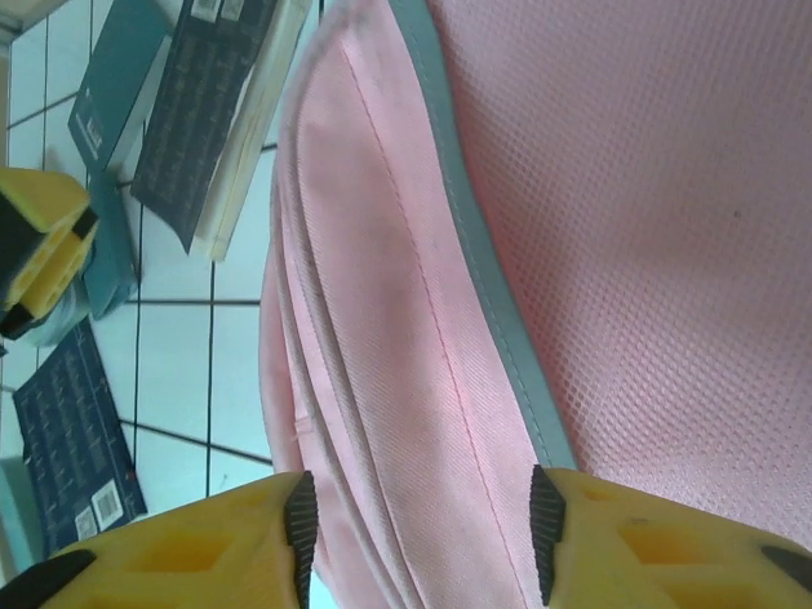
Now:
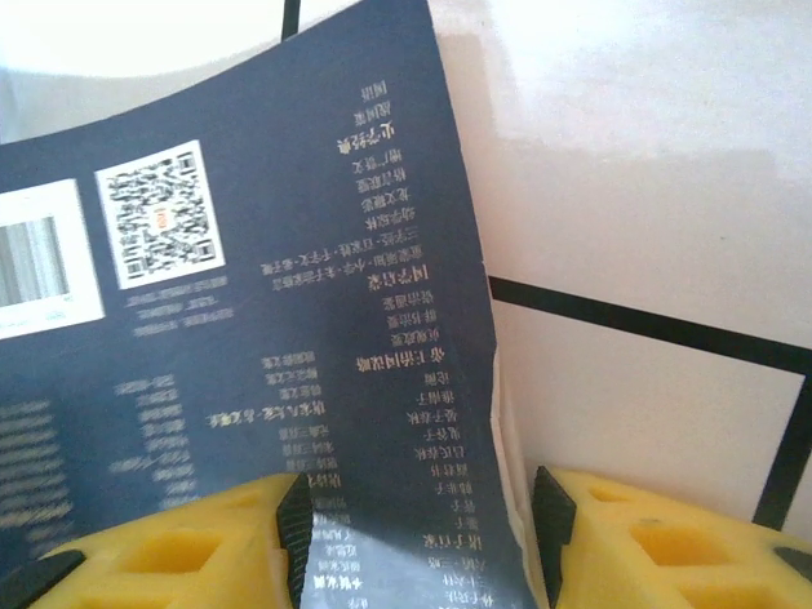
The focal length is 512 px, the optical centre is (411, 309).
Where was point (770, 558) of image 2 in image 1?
on the gripper
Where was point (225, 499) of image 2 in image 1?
on the gripper
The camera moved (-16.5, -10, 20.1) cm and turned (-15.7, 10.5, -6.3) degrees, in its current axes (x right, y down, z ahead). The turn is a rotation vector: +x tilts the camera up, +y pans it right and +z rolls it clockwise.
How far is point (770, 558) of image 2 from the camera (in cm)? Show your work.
In image 1: it moves with the camera, so can't triangulate
Depth ≈ 6.0 cm
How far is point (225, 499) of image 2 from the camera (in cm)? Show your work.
In image 1: it moves with the camera, so can't triangulate
Depth ≈ 7.8 cm
